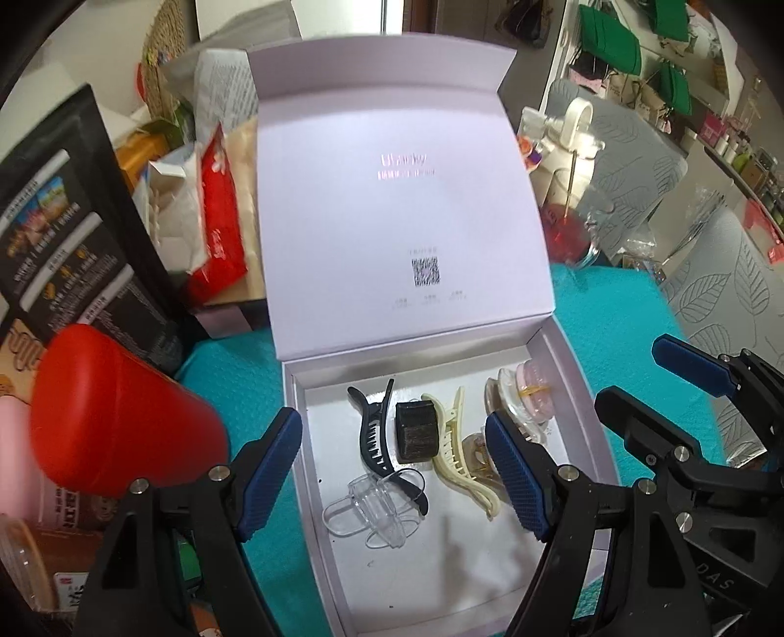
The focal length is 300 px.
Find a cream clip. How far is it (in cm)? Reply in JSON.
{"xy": [458, 449], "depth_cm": 20.0}
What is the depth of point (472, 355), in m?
0.257
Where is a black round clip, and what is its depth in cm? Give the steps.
Location: (415, 431)
Endpoints: (395, 432), (438, 430)
Size in pixels = √((438 - 395)² + (432 - 430)²) = 43 px
True size ≈ 3.0 cm
Depth = focal length × true size / size in pixels = 300 × 3.0 / 43 = 20.9 cm
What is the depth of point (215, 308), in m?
0.229
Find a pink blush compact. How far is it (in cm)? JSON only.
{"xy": [537, 392], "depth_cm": 21.5}
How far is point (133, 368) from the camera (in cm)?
12.7
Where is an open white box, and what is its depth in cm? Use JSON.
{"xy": [314, 529], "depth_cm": 16.0}
